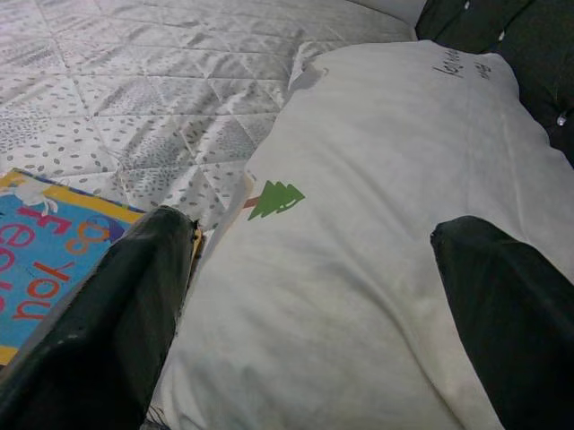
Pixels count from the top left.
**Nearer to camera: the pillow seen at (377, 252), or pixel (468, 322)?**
pixel (468, 322)

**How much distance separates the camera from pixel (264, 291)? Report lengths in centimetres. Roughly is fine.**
23

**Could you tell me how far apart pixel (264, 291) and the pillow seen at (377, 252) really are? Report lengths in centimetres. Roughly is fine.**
7

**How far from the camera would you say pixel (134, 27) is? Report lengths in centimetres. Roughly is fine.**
64

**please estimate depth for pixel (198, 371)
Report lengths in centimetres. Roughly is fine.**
23

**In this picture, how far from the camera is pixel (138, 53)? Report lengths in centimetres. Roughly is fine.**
58

